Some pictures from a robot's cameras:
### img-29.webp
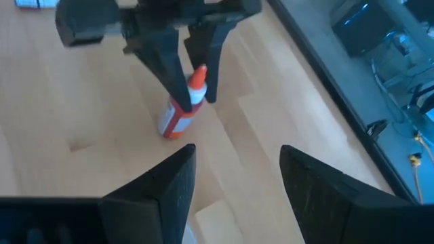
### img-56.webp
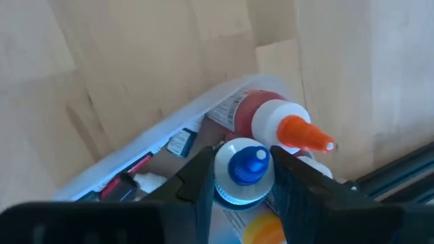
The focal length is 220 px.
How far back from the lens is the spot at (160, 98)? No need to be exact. The spot at (160, 98) sits about 7 in away.
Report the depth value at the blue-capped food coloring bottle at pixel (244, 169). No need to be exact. It's about 3 in away.
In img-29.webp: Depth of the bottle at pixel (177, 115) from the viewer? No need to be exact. 9 in or so.
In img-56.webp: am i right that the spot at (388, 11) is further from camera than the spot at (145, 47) Yes
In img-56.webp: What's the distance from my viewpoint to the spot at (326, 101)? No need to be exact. Depth: 9 in.
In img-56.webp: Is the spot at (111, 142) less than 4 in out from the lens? No
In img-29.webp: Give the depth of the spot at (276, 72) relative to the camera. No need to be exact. Roughly 17 in from the viewpoint.
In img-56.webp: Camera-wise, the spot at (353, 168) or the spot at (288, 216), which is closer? Going with the spot at (288, 216).
